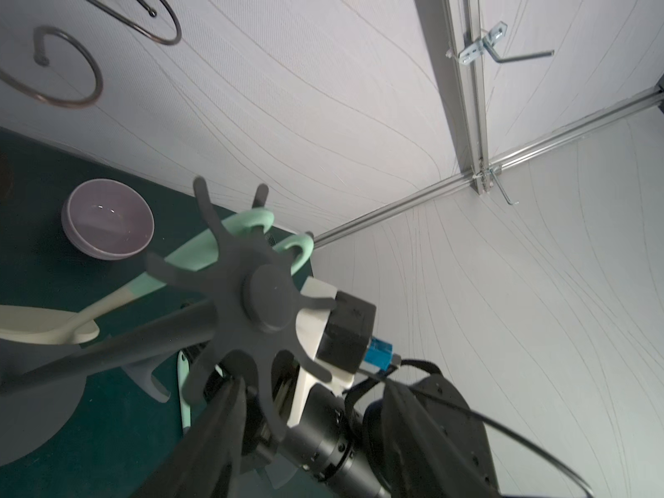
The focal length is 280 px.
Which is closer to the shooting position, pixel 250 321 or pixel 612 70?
pixel 250 321

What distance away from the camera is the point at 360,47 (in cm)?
39.4

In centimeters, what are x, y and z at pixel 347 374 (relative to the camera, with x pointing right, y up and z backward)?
(0.8, -6.4, -15.5)

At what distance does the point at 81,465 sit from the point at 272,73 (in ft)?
1.775

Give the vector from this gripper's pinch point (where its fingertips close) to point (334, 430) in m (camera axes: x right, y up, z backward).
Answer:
(0.007, -0.075, -0.110)

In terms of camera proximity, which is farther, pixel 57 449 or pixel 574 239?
pixel 574 239

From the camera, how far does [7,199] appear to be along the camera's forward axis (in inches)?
13.22

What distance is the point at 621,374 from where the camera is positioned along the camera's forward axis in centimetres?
62.9

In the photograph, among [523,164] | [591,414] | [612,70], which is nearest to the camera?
[612,70]

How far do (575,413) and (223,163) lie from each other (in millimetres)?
901

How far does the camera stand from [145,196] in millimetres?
507

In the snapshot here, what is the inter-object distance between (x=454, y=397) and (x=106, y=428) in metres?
0.440

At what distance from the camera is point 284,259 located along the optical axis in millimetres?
135

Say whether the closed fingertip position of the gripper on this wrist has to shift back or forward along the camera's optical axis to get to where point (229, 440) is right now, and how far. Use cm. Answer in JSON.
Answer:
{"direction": "back", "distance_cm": 1.9}

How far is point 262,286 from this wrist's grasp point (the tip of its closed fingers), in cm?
4.6

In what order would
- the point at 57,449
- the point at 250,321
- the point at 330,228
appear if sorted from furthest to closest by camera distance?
the point at 330,228, the point at 57,449, the point at 250,321

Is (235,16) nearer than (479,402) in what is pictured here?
Yes

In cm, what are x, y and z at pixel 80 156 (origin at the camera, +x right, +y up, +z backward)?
(-41.3, 14.2, -42.8)

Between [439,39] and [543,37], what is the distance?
182mm

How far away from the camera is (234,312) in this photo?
0.112 meters

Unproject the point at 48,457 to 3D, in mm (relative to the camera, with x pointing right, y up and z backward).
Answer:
(-328, -226, -308)

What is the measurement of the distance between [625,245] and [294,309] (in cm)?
84.5

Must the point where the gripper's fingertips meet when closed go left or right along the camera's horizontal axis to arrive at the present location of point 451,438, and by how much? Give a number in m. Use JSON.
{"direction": "right", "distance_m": 0.075}

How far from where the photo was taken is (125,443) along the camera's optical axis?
37.5cm

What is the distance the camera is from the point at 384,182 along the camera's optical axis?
0.766 metres

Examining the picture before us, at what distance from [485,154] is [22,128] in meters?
0.805

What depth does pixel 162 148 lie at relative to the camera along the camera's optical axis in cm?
46.5
